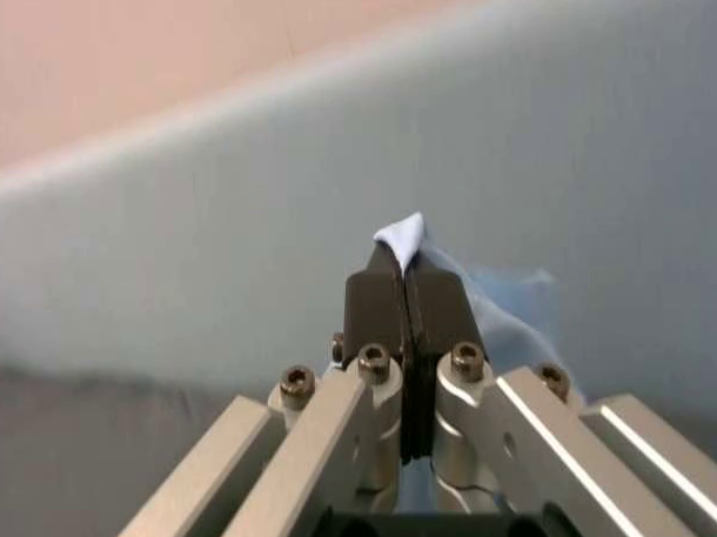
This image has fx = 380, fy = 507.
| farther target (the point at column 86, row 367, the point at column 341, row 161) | point at column 86, row 367 |
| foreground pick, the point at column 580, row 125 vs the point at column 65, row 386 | point at column 580, row 125 |
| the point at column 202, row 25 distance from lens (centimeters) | 64.2 |
